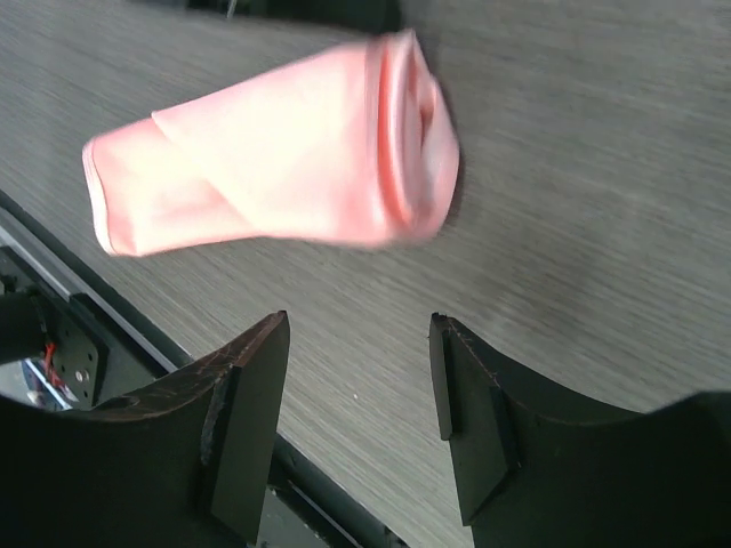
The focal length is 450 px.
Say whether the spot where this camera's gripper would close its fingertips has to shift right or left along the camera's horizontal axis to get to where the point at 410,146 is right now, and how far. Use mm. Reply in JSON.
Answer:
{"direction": "right", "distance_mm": 20}

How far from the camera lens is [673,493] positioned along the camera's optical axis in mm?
40

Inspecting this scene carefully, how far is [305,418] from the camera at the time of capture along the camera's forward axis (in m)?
0.259

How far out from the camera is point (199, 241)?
0.264m

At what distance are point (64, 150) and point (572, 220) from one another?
0.390 meters

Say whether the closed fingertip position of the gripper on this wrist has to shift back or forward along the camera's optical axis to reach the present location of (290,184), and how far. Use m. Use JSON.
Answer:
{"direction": "forward", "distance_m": 0.045}

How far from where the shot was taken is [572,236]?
0.552 feet

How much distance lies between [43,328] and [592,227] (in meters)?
0.445

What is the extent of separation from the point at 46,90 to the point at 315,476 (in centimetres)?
37.4

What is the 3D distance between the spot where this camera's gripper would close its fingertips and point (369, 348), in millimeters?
80

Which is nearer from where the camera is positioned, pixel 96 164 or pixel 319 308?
pixel 319 308

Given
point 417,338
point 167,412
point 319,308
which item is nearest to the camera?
point 167,412

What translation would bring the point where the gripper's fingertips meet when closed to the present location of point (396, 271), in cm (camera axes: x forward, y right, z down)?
(6.2, 1.7, -1.9)

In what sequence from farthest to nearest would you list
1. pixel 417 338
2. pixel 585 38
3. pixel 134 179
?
pixel 134 179
pixel 417 338
pixel 585 38

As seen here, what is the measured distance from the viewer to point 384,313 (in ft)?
0.720

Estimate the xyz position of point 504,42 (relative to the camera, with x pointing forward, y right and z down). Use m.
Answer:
(0.171, 0.053, -0.089)

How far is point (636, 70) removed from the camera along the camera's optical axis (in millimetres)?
150

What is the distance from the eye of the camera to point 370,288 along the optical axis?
0.726ft

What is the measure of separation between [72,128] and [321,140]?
282mm

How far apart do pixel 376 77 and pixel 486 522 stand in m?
0.148

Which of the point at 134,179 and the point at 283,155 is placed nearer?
the point at 283,155

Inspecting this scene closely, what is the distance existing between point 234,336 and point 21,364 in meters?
0.340

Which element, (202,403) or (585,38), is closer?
(202,403)

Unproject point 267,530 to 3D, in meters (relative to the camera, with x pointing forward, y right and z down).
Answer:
(0.292, -0.065, 0.169)

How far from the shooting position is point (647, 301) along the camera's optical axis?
0.158m

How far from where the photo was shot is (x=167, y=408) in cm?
7.1

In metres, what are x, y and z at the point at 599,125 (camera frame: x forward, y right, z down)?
(0.158, 0.083, -0.053)
